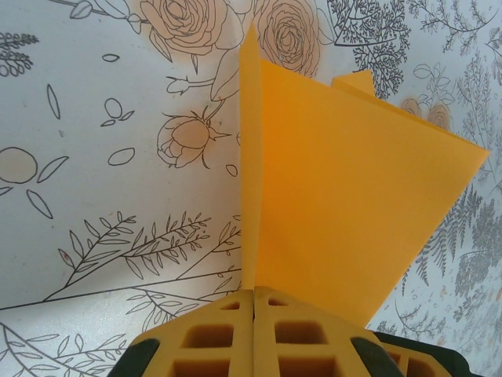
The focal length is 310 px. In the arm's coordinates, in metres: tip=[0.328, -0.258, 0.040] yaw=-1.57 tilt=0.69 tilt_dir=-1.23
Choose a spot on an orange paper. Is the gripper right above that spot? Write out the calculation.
Orange paper: pixel (363, 178)
Spot straight below the gripper: (204, 267)
Offset right in the picture ≈ 0.052 m
Offset up in the picture ≈ 0.032 m
Picture right, in the arm's axes = (cos(yaw), sin(yaw)) = (cos(-1.57), sin(-1.57)) = (0.001, -1.000)
Picture up, in the arm's axes = (-sin(yaw), cos(yaw)) = (1.000, 0.001)
Move = offset right * picture right + offset up * picture up = 0.052 * (0.001, -1.000) + 0.032 * (1.000, 0.001) = (0.032, -0.052) m
New position = tip + move = (0.328, -0.258) + (0.032, -0.052) = (0.360, -0.310) m
Length of the move = sqrt(0.032^2 + (-0.052)^2) = 0.061 m
Lined up (within 0.02 m)? 0.061 >= 0.02, so no
